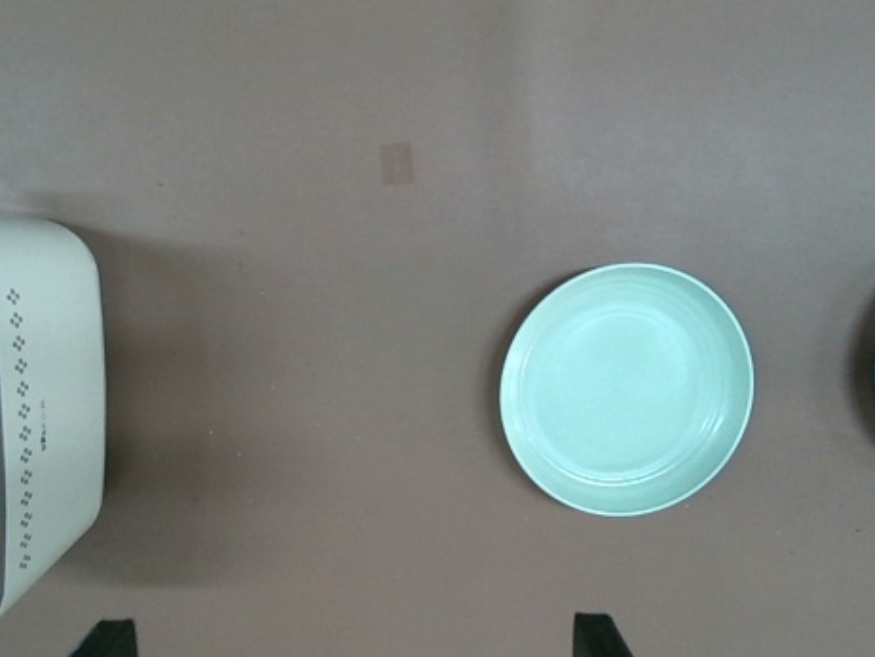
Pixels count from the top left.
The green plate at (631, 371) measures twenty centimetres across.
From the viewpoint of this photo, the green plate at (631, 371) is fifty-eight centimetres away.
